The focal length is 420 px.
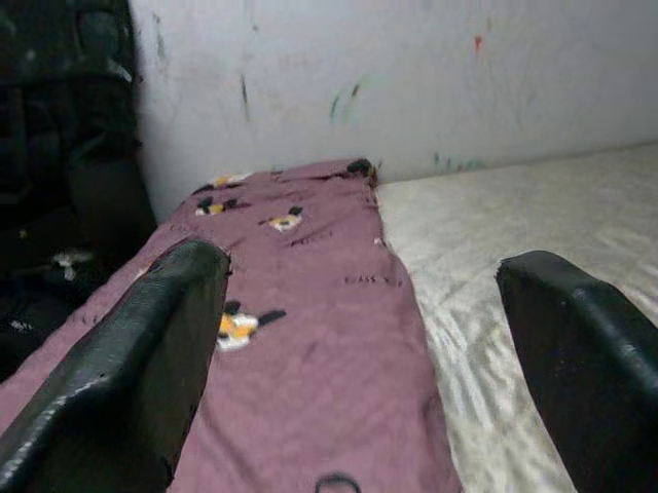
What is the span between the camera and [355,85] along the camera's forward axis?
1304 millimetres

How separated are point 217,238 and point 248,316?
15.32 inches

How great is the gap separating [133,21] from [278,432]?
4.221 ft

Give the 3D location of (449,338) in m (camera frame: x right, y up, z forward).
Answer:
(0.166, -0.130, 0.575)

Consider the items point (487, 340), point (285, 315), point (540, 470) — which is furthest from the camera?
point (285, 315)

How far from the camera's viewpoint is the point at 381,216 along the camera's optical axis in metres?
1.09

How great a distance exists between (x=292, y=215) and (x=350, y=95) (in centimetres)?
48.0

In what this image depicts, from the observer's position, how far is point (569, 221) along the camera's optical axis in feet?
2.88

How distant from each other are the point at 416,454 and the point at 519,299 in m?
0.33

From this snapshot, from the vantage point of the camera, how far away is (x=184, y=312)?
0.07 m

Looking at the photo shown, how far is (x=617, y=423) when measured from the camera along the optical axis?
0.209ft

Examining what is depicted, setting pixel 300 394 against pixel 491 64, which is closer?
pixel 300 394

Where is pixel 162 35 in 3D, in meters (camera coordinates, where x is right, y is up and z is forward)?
(-0.493, 0.622, 1.258)

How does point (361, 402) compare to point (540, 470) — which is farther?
point (361, 402)

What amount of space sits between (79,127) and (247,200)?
450 millimetres

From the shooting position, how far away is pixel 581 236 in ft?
2.63

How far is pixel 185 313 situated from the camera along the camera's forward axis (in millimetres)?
74

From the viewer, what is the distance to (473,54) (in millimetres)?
1269

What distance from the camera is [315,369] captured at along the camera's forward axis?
52.4 centimetres

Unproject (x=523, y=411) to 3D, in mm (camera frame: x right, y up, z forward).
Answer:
(206, -177, 442)

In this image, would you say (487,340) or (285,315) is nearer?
(487,340)

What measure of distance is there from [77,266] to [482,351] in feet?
3.50

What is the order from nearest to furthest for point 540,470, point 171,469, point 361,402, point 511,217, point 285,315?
1. point 171,469
2. point 540,470
3. point 361,402
4. point 285,315
5. point 511,217
